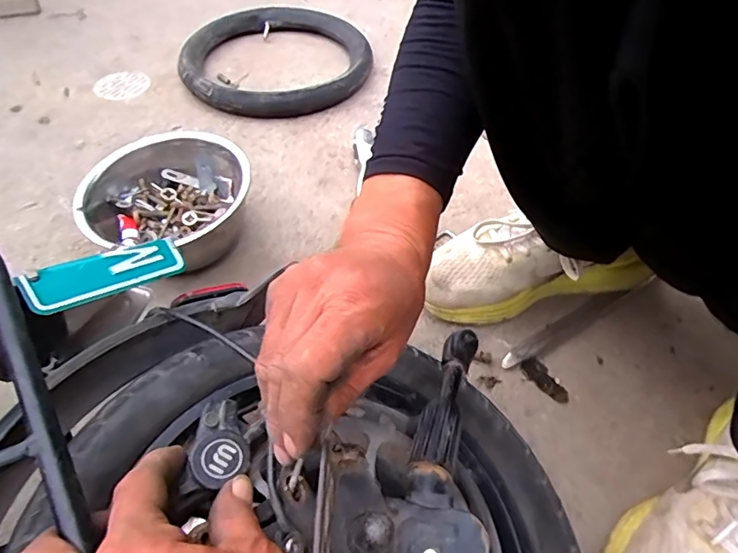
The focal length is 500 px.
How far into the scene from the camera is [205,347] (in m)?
0.350

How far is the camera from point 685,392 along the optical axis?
484 millimetres

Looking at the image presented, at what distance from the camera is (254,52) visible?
0.894 m

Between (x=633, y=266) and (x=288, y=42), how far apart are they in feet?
2.346

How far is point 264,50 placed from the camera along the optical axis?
0.900m

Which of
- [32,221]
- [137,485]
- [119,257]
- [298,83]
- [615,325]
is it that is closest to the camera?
[137,485]

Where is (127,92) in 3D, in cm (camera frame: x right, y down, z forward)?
(-37.7, -28.8, 77.8)

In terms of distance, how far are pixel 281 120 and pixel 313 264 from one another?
57.2 cm

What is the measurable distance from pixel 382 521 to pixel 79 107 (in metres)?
0.762

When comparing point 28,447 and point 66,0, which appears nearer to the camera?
point 28,447

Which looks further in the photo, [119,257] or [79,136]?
[79,136]

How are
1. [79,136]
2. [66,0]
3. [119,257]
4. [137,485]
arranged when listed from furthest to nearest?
[66,0] > [79,136] > [119,257] > [137,485]

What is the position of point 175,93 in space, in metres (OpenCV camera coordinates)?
(-0.305, -0.289, 0.784)

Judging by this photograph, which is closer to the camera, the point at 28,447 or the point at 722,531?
the point at 28,447

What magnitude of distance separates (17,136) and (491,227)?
64.6 cm

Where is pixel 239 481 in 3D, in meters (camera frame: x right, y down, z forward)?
(-0.065, 0.103, 0.248)

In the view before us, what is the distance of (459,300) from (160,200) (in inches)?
14.36

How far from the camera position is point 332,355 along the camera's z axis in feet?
0.713

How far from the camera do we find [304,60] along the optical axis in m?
0.879

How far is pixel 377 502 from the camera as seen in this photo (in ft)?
0.843

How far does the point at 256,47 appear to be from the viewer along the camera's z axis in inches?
35.72

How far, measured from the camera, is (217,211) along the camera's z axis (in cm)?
59.6

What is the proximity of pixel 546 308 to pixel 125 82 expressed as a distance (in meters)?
0.722
